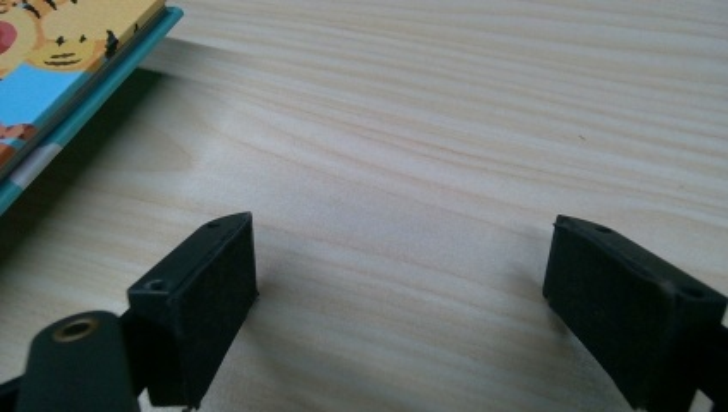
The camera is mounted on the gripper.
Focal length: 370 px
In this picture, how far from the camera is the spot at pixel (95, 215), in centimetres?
11.3 centimetres
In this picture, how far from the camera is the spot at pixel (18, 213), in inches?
4.5 inches
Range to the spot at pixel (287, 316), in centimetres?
9.8 centimetres
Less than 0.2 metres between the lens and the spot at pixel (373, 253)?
Yes
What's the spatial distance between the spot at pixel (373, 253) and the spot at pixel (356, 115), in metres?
0.052 metres
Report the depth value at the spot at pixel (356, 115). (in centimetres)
13.2 centimetres
